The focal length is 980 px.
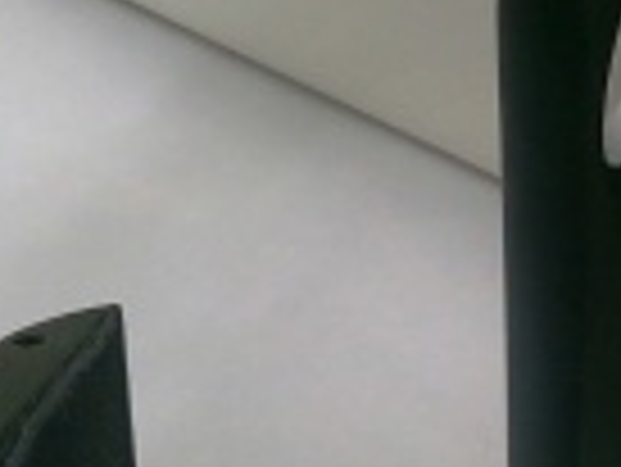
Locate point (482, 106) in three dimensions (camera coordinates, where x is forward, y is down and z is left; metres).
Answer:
(0.313, -0.039, -0.055)

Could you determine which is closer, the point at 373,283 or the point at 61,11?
the point at 373,283

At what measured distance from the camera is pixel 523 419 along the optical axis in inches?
5.04

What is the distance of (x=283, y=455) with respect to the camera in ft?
0.775

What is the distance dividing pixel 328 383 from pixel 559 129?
6.32 inches

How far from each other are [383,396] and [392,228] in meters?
0.066

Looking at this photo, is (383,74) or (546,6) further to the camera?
(383,74)

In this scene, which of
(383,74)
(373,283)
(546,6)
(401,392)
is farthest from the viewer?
(383,74)

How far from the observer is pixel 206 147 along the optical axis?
31.2cm

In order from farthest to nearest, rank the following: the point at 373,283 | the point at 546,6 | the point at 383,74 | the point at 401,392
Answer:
the point at 383,74 > the point at 373,283 > the point at 401,392 > the point at 546,6

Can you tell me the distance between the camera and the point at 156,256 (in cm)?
27.6

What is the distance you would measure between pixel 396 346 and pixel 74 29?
0.517 feet

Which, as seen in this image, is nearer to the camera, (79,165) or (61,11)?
(79,165)

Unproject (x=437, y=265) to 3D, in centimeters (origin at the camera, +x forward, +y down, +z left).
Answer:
(29.6, 1.0, -3.9)

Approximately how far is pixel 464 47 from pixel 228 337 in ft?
0.381

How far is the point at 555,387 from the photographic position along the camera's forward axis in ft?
0.409

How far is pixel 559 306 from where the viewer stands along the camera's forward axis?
4.64 inches

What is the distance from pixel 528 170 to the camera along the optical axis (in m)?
0.108

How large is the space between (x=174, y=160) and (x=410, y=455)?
0.390 feet

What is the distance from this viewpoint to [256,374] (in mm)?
253

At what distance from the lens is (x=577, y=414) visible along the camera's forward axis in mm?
128

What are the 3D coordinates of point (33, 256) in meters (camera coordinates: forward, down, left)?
(0.266, 0.007, 0.072)

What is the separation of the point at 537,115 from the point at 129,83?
9.42 inches
